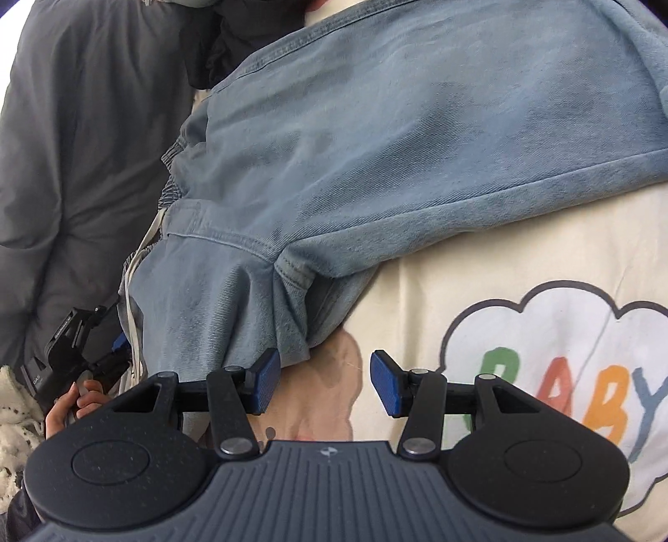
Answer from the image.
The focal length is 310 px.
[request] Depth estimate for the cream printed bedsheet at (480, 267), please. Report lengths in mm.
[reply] 169
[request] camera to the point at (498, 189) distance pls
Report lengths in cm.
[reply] 14.9
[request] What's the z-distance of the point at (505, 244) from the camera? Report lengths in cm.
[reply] 16.0
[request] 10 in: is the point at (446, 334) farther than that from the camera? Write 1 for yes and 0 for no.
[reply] 0
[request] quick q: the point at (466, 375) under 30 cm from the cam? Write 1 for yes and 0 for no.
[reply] 1
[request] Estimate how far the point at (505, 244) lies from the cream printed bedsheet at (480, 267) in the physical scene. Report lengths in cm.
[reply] 2.1
